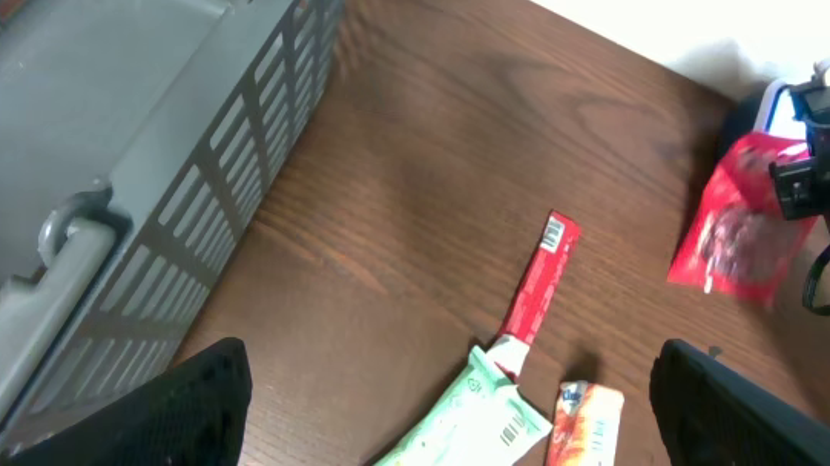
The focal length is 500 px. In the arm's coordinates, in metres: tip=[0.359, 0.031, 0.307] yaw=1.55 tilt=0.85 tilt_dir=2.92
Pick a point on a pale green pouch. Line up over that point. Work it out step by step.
Pale green pouch: pixel (482, 426)
Spot straight below the gripper: (349, 377)
Gap right in the image ≈ 0.098 m
Gap up in the image ≈ -0.033 m
Image right, in the arm's axes = (cos(yaw), sin(yaw)) = (cos(1.55), sin(1.55)) = (0.021, 1.000)
Image up, in the arm's axes = (-sin(yaw), cos(yaw)) = (-1.000, 0.021)
Move = gap right × image right + gap up × image up = 0.098 × (0.021, 1.000) + (-0.033) × (-1.000, 0.021) = (0.035, 0.097) m
Target = tip + move = (0.359, 0.031) + (0.035, 0.097) = (0.394, 0.128) m
Distance to move = √(0.035² + 0.097²) = 0.103 m
Lined up to begin with (within 0.02 m)? 0.103 ≥ 0.02, so no
